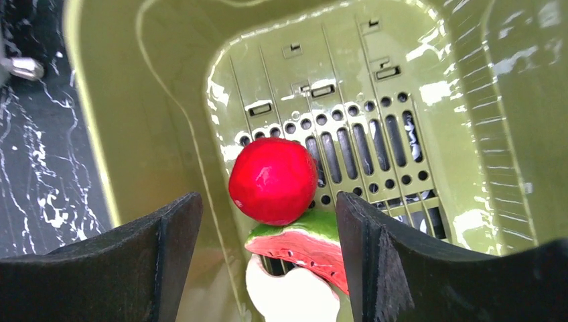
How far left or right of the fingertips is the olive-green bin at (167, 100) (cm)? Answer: left by 8.1 cm
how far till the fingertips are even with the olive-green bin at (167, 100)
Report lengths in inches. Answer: around 4.0 in
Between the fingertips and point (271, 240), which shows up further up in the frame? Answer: the fingertips
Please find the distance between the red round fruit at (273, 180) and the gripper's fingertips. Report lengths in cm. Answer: around 7.0 cm
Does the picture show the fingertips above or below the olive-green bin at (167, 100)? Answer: below
